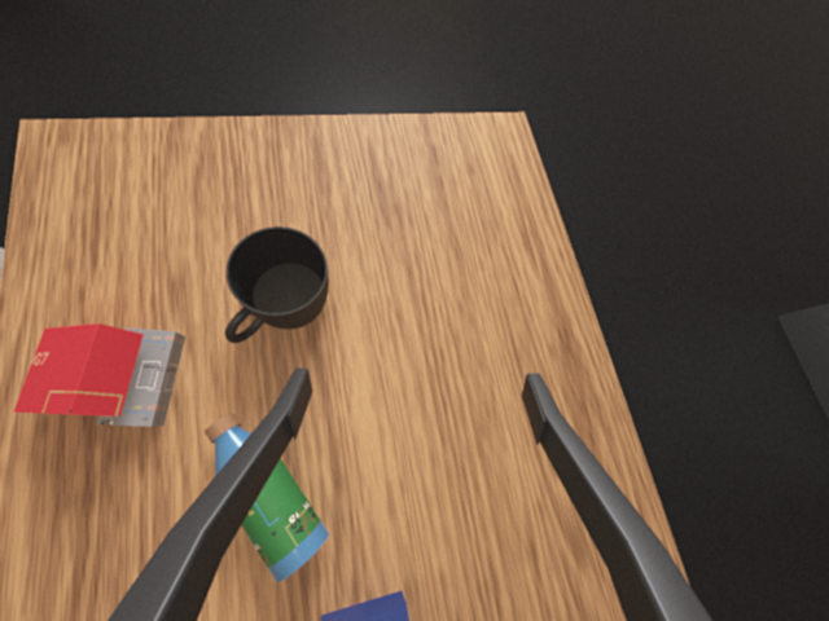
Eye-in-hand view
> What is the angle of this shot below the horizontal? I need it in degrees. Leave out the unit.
70
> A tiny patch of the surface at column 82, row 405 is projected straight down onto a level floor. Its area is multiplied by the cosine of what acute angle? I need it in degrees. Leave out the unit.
60
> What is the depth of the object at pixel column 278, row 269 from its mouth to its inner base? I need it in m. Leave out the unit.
0.08
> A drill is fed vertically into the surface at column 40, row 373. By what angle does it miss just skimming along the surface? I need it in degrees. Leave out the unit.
60
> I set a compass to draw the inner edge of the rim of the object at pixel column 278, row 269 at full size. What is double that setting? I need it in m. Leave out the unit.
0.09
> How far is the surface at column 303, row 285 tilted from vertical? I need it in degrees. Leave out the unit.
90
